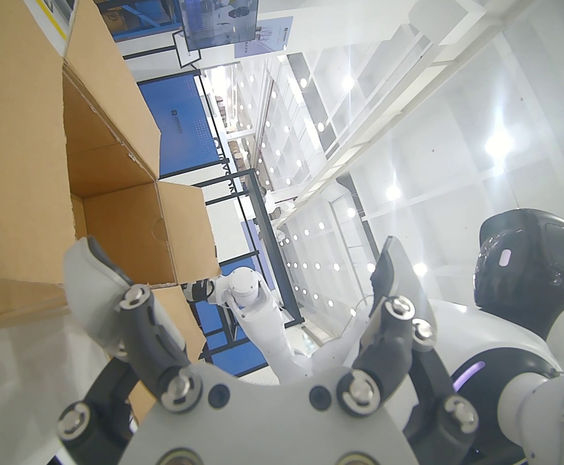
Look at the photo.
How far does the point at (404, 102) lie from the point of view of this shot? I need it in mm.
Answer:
Its depth is about 4917 millimetres.
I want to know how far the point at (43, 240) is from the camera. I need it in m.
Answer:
The depth is 0.130 metres.
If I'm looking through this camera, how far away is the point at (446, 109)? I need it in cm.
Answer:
Roughly 477.3 centimetres.
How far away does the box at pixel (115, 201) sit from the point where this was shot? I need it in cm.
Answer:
That's 46.6 centimetres.
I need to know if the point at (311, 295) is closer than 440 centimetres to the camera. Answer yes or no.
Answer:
No
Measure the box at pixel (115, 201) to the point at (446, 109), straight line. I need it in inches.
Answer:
They're about 243.2 inches apart.
